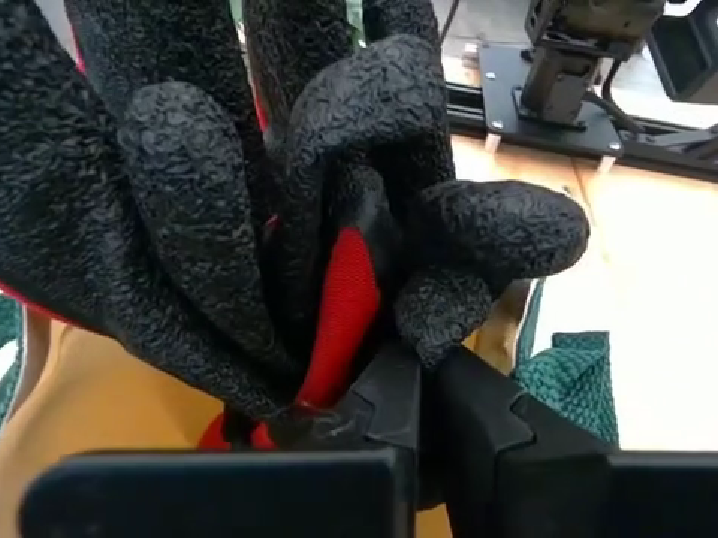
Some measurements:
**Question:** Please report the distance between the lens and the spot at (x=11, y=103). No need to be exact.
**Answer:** 0.07 metres.

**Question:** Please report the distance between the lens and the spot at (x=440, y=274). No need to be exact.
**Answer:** 0.09 metres.

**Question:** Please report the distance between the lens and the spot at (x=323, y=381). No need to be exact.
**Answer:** 0.10 metres.

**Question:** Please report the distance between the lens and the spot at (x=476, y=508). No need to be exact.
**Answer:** 0.07 metres.

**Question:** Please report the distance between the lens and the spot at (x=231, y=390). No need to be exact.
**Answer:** 0.10 metres.

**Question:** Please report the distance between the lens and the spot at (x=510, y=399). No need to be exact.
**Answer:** 0.07 metres.

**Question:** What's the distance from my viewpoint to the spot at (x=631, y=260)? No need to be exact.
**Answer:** 0.35 metres.

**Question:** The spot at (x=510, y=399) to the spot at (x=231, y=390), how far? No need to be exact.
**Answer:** 0.05 metres.

